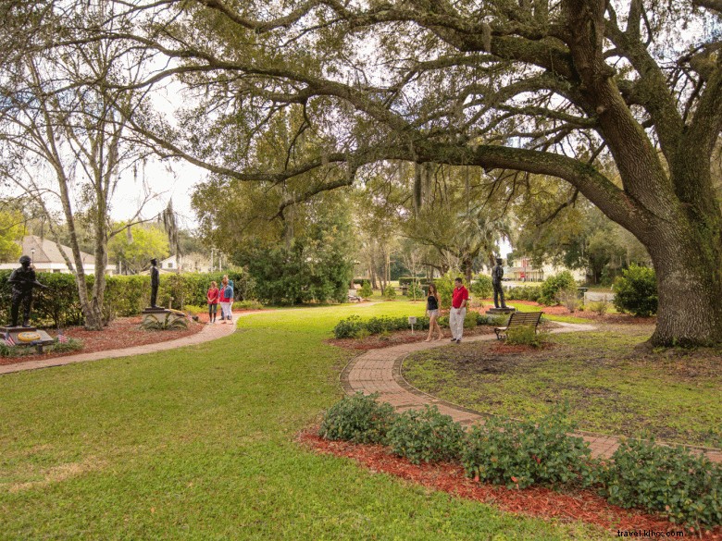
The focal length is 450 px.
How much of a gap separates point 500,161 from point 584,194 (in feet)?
5.95

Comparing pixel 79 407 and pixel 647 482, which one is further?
pixel 79 407

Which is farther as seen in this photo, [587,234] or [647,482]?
[587,234]

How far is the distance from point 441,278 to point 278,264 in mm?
11244

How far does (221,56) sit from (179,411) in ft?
20.9

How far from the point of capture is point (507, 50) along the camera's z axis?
7246 mm

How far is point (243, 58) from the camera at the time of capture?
8289 millimetres

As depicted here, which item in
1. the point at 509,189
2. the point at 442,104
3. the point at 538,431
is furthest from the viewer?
the point at 509,189

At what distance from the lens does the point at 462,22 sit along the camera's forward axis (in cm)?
613

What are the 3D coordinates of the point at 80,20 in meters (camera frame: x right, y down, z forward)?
(-3.83, -3.41, 6.11)

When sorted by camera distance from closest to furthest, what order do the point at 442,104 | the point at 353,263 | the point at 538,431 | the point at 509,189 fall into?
the point at 538,431, the point at 442,104, the point at 509,189, the point at 353,263

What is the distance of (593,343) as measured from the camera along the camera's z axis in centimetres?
1065

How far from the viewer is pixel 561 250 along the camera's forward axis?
4703cm

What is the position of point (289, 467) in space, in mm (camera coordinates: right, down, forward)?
(-601, 1653, 3758)

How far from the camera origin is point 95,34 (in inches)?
257

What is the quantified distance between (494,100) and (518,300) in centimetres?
2312

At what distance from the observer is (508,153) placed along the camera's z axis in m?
8.30

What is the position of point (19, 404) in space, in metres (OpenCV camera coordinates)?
(-4.52, 1.78, 5.94)

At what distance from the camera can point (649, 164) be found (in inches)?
315

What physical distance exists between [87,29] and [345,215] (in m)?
23.6

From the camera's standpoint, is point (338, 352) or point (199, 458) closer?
point (199, 458)

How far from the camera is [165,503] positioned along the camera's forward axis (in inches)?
124

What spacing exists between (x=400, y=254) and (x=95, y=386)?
147 ft
